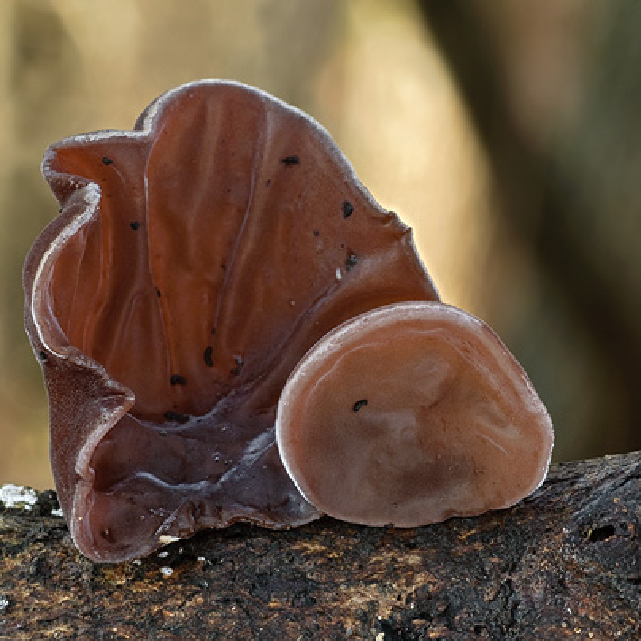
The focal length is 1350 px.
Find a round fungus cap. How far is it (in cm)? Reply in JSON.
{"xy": [413, 419], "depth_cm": 14.9}
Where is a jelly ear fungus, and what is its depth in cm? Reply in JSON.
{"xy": [195, 310], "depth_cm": 16.9}
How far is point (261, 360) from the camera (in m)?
0.169
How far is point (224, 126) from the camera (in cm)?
16.4
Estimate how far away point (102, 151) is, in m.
0.154
